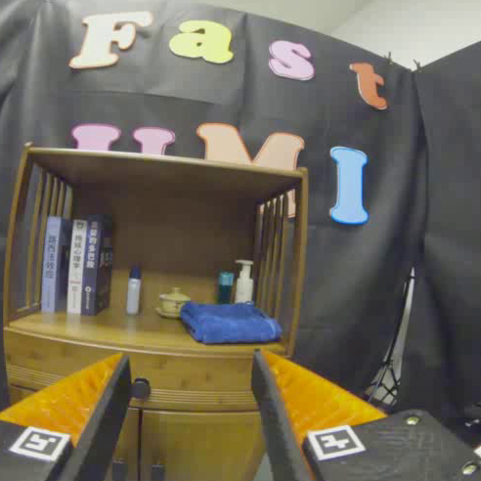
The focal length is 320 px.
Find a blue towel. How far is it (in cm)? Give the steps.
Location: (236, 323)
Edges: (184, 322), (277, 324)
Apparent size = √((277 − 184)² + (324 − 322)²) = 93 px
Physical size ≈ 19.2 cm
Depth = focal length × physical size / apparent size = 320 × 19.2 / 93 = 66.1 cm
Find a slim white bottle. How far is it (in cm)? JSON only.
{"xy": [136, 282], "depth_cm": 79.7}
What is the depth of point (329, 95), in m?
1.05
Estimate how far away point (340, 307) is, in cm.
103.0
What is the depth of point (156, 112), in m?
0.93
